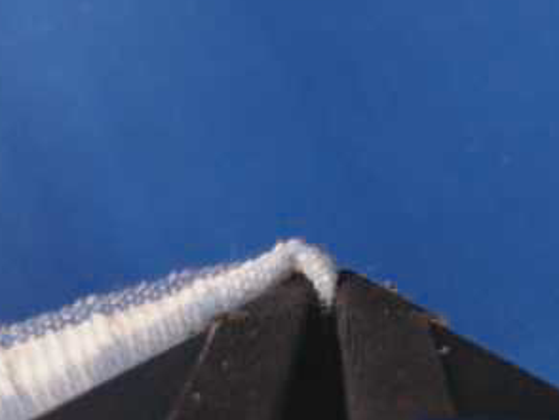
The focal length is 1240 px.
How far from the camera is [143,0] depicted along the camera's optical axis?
388 millimetres

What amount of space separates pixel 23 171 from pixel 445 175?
4.77 inches

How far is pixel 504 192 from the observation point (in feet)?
1.18

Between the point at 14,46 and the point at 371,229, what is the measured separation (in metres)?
0.12

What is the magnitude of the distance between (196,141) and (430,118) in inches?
2.78

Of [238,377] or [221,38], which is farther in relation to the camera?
[221,38]

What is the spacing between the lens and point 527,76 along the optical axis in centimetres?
38.2

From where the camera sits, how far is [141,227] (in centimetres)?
34.5

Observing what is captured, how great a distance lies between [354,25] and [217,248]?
91 mm

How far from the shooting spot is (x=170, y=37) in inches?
14.99

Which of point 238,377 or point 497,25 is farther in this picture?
point 497,25

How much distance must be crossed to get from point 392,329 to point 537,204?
9.87 inches

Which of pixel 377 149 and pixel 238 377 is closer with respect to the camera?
pixel 238 377

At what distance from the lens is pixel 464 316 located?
338 mm

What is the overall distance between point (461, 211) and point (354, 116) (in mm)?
44

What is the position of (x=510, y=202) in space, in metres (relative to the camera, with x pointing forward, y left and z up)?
(0.358, -0.067, 0.002)

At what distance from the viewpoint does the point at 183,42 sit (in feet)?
1.25

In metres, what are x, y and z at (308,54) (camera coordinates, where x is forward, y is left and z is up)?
(0.381, -0.009, 0.048)

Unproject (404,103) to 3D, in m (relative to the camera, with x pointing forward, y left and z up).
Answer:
(0.374, -0.038, 0.032)

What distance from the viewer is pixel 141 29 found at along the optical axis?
0.38 m

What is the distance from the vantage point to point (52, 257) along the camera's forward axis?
338 mm
